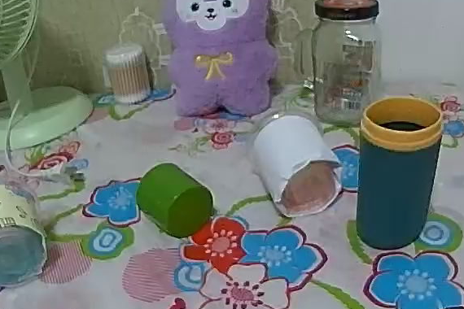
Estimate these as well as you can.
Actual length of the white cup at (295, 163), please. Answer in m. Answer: 0.093
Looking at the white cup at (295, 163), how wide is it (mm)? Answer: 64
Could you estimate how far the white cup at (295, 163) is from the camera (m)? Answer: 0.398
